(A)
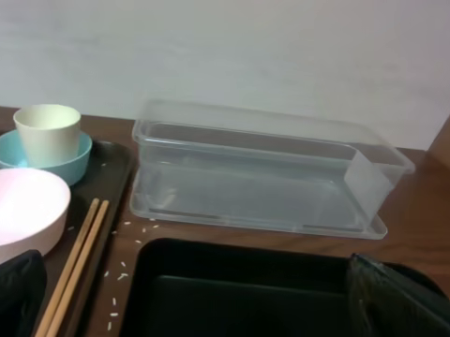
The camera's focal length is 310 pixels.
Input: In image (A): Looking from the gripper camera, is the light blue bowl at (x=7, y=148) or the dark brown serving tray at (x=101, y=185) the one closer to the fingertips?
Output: the dark brown serving tray
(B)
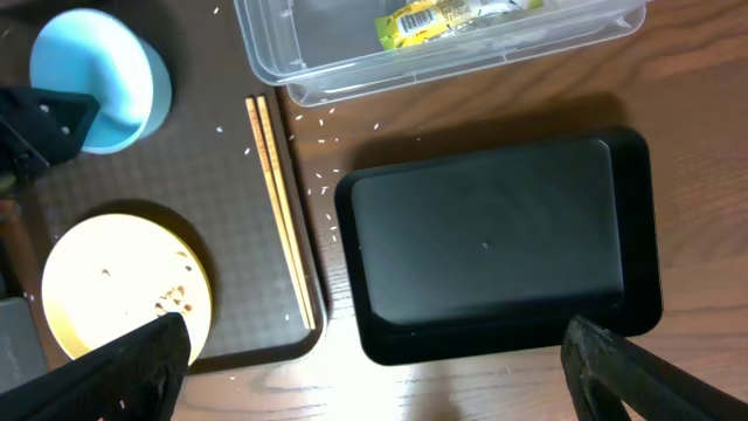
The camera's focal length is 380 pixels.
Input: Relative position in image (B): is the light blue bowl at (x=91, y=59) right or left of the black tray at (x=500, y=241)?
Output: left
